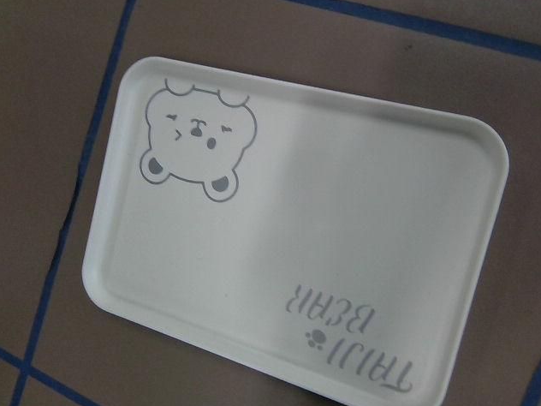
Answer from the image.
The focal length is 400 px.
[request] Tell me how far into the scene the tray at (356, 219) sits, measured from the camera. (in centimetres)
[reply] 30 centimetres.
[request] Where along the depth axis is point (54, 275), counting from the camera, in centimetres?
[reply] 38 centimetres.
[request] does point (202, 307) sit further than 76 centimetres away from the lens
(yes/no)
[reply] No.
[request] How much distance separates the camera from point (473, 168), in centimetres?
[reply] 28 centimetres.
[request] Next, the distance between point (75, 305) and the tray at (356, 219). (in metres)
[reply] 0.27 metres.
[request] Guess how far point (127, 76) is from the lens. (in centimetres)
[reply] 34 centimetres.
